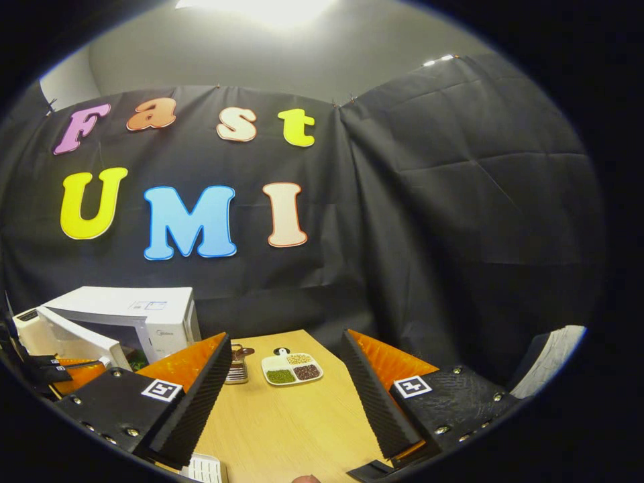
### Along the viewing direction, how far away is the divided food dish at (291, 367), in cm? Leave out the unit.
48.4

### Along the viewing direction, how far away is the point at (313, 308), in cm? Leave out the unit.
86.5

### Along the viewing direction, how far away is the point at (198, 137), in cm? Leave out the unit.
68.7

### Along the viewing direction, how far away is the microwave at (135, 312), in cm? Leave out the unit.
31.3

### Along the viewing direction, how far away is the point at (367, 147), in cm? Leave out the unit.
90.7

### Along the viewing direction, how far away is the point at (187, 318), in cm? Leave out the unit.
39.5

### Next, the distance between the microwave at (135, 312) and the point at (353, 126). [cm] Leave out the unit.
123.1

